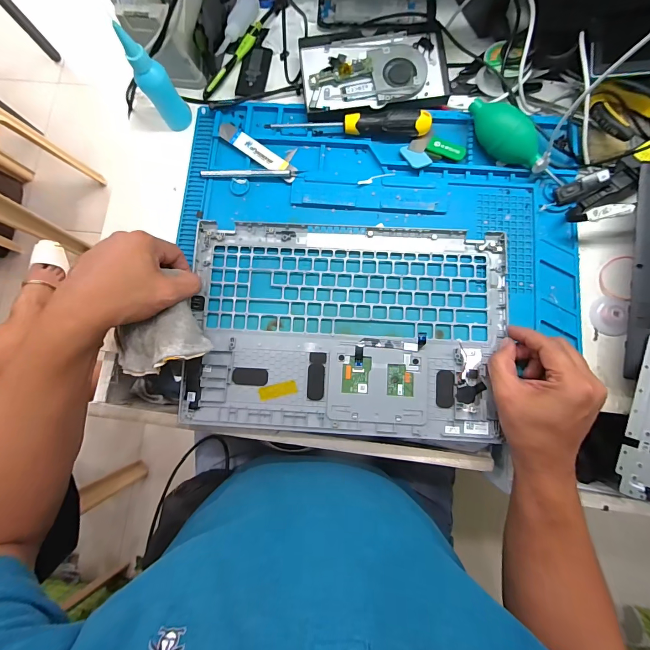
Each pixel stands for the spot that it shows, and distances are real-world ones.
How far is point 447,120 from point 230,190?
0.939 ft

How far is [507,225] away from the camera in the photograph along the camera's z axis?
39.2 cm

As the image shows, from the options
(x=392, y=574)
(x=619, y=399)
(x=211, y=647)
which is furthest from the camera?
(x=619, y=399)

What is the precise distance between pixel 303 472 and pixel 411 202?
34.8 centimetres

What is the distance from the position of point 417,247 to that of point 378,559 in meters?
0.310

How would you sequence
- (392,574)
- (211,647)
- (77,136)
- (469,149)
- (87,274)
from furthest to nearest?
1. (77,136)
2. (469,149)
3. (87,274)
4. (392,574)
5. (211,647)

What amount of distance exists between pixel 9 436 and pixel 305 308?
0.931ft

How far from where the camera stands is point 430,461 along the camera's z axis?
0.386m

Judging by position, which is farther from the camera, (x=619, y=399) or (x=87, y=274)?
(x=619, y=399)

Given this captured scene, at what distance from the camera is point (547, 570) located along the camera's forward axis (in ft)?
1.049

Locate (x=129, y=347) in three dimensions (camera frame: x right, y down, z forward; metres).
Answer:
(-0.196, 0.022, 0.344)

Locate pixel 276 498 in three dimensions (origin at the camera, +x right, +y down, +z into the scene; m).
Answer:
(-0.048, 0.172, 0.342)

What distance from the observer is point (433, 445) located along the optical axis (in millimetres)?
407

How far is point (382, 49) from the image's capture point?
408 mm

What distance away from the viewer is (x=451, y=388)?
1.201 ft

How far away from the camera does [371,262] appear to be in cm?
39.3

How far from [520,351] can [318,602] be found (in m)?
0.291

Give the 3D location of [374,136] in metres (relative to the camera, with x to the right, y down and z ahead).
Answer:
(0.062, -0.237, 0.410)

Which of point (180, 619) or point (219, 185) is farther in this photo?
point (219, 185)

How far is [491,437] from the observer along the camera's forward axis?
0.359m

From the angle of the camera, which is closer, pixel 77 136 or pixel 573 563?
pixel 573 563

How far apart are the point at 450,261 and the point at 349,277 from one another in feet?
0.396

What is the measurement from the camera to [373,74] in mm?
405
